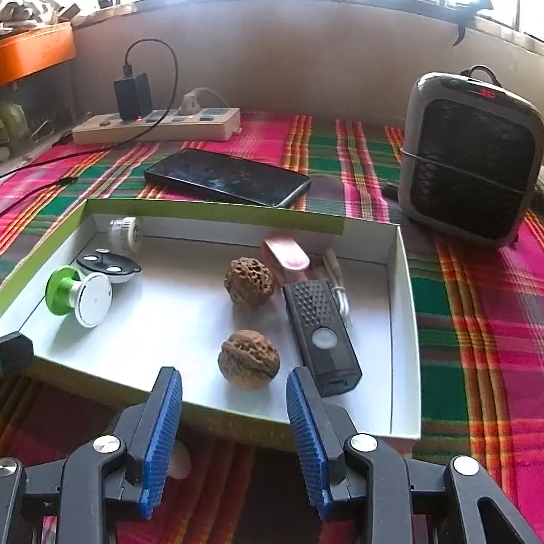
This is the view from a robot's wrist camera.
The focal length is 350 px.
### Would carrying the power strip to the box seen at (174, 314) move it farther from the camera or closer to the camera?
closer

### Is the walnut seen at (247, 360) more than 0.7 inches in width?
yes

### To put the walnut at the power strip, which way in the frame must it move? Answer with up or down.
up

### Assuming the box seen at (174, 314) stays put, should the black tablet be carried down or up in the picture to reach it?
down

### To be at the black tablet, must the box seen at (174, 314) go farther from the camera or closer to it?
farther

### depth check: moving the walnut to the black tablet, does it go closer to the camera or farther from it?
farther

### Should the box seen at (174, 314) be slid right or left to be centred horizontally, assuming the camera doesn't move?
right

